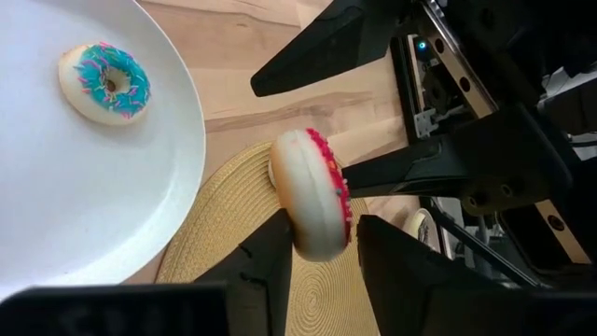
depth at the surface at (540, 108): 4.1 in
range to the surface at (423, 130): 26.3 in
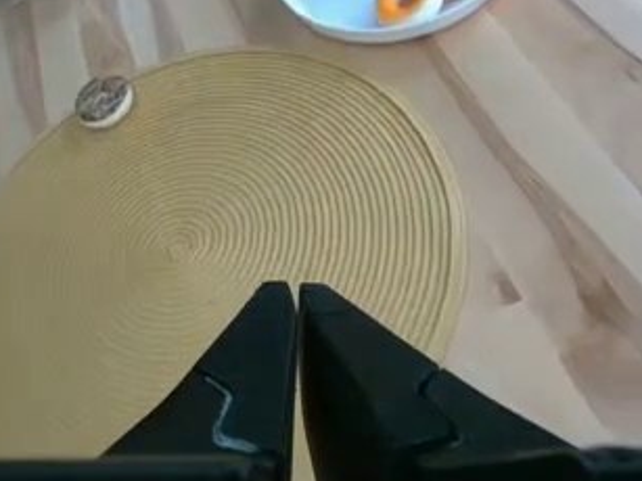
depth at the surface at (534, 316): 15.2 in
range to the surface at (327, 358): 3.3 in
